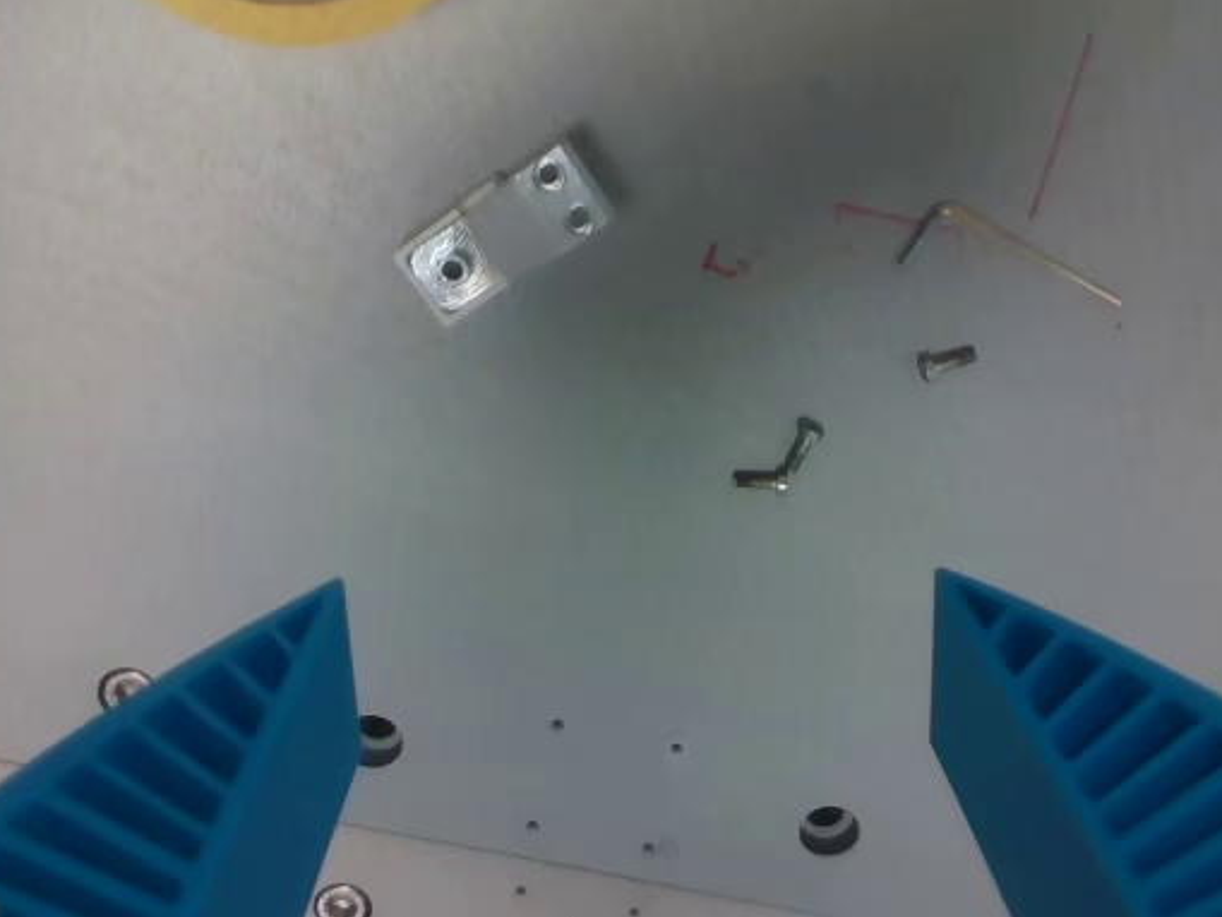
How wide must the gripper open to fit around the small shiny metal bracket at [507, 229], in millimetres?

My estimate is 23 mm.

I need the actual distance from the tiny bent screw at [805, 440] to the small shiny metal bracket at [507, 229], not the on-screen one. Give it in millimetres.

About 100 mm, straight-line.

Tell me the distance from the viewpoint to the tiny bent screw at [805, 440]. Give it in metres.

Close to 0.390 m.

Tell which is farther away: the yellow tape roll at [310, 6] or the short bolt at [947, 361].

The short bolt, it's more distant.

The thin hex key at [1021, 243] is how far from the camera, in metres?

About 0.373 m.

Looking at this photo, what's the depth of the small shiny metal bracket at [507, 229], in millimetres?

Its depth is about 346 mm.

